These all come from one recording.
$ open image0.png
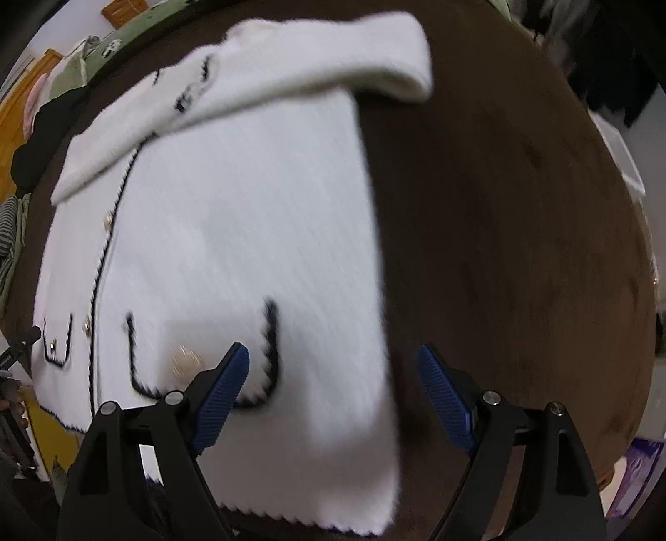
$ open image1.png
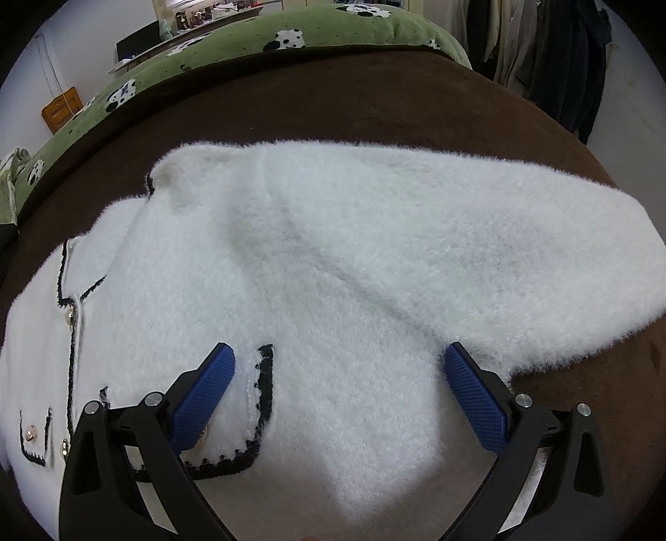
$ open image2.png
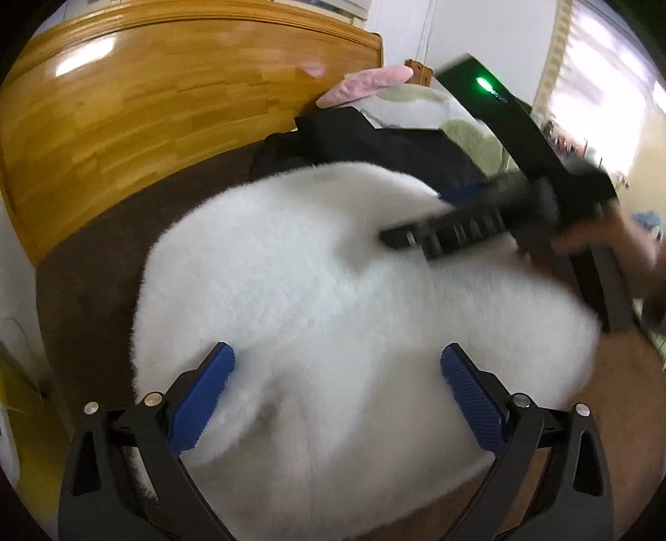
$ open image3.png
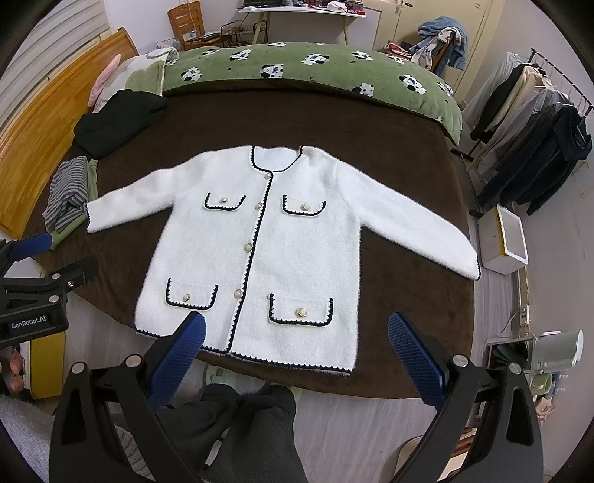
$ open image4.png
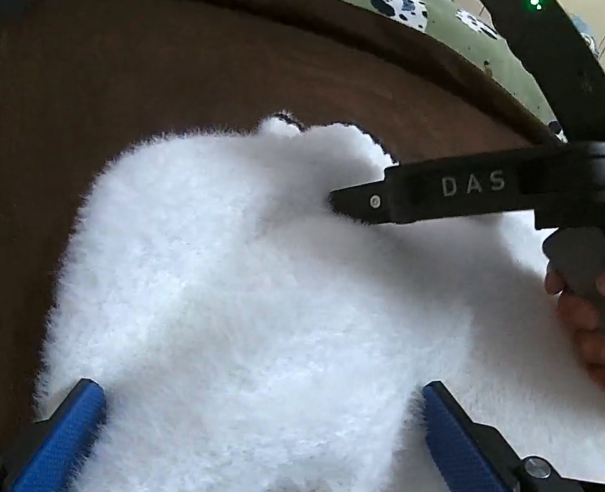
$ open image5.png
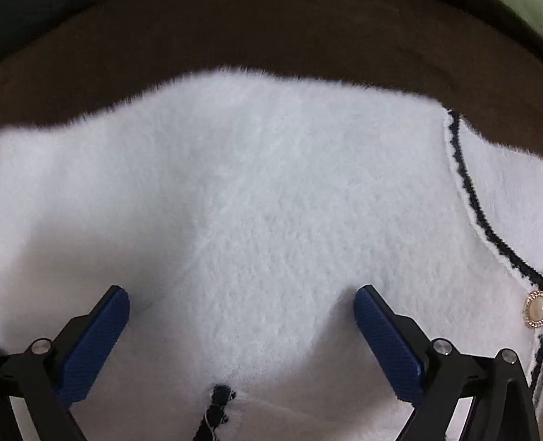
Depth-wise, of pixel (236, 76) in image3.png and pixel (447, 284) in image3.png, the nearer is pixel (447, 284) in image3.png.
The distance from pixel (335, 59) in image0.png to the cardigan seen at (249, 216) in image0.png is 170 millimetres.
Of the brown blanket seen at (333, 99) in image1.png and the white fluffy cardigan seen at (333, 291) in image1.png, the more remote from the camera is the brown blanket.
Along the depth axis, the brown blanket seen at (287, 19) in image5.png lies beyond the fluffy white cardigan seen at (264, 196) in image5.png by 109 millimetres.
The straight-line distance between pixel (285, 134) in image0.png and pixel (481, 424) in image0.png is 206 millimetres.
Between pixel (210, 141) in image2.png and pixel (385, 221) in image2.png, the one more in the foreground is pixel (385, 221) in image2.png.
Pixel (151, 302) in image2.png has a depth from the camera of 120 millimetres.
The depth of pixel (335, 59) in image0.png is 171 millimetres.
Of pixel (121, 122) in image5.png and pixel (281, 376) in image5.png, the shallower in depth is pixel (281, 376) in image5.png.
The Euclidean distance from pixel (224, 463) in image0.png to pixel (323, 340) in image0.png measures 103 millimetres.
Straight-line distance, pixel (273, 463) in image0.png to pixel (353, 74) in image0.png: 283 millimetres.
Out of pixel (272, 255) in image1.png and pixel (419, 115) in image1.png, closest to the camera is pixel (272, 255) in image1.png.
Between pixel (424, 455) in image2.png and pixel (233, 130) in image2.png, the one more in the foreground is pixel (424, 455) in image2.png.
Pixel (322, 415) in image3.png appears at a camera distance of 687 millimetres.
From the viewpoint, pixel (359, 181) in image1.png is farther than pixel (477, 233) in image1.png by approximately 26 millimetres.
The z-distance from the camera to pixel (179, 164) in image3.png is 641 millimetres.
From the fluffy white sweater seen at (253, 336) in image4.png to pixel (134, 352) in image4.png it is 38 millimetres.
